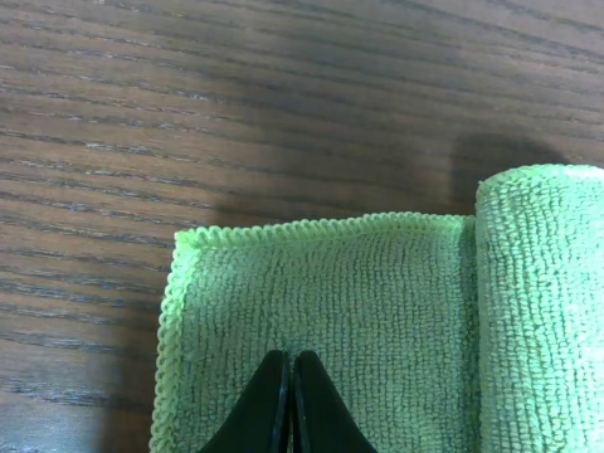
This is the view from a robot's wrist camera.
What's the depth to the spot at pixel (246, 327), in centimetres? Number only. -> 9.8
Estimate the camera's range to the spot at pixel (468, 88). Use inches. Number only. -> 5.1
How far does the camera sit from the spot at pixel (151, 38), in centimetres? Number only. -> 11.3
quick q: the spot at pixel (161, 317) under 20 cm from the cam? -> Yes.
